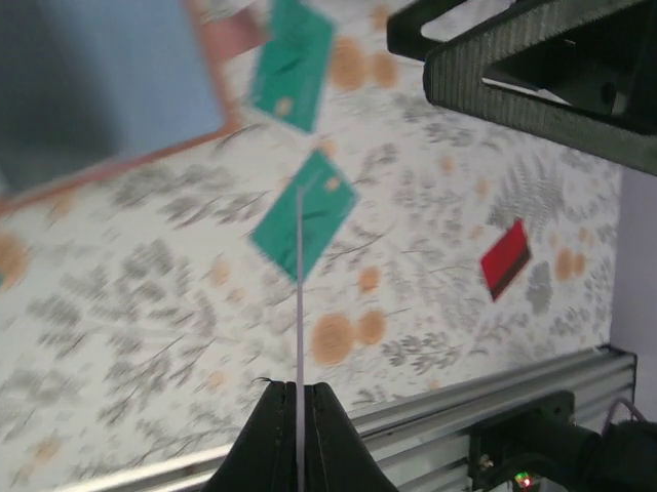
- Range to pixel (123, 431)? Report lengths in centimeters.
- 24.2 cm.
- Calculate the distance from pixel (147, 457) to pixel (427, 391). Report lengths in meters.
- 0.251 m.
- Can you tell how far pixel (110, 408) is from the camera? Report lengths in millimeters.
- 236 mm.
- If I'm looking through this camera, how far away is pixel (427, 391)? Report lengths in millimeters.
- 409 mm.
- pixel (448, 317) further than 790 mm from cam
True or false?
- False.
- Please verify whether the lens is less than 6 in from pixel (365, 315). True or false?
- False.
